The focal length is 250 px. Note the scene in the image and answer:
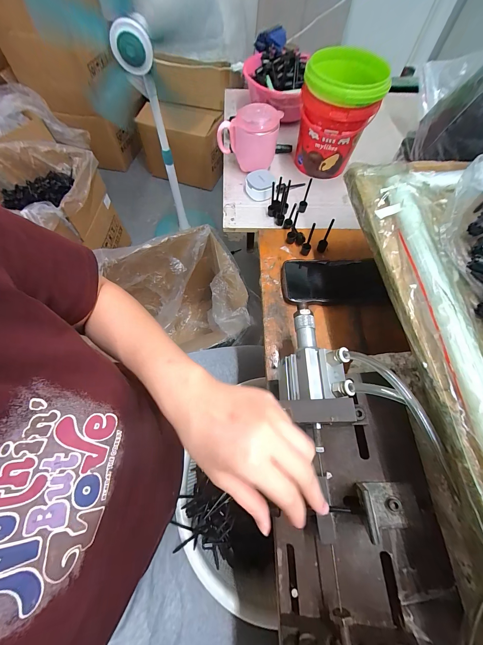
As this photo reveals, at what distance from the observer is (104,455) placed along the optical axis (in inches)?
8.09

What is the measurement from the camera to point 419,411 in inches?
8.14

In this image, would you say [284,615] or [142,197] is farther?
[142,197]

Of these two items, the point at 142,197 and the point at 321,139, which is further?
the point at 142,197

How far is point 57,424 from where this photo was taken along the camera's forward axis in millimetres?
174

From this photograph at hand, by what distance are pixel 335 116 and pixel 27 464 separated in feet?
1.86

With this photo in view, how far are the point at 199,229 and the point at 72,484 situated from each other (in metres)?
0.73

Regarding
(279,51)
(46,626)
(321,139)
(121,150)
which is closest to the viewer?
(46,626)

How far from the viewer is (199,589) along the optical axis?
0.38 metres

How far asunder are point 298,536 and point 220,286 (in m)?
0.61

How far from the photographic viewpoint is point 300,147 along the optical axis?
49.7 cm

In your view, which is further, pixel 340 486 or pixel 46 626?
pixel 340 486

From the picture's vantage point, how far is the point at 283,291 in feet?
1.29

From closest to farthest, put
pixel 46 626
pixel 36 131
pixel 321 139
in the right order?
pixel 46 626
pixel 321 139
pixel 36 131

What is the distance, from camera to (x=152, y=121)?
1.28 metres

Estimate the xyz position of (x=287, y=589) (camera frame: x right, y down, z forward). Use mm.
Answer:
(43, 248, 233)

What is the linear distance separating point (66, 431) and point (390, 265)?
319mm

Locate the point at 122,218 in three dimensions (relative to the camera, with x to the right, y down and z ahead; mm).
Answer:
(-606, -533, 1284)

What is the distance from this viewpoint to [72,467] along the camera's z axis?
18.4 centimetres

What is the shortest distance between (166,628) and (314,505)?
34.2 centimetres

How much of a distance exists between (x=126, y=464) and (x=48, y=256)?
208 mm

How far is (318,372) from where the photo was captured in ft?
0.82

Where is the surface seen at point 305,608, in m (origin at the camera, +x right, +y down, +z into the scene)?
(0.058, 0.255, 0.225)
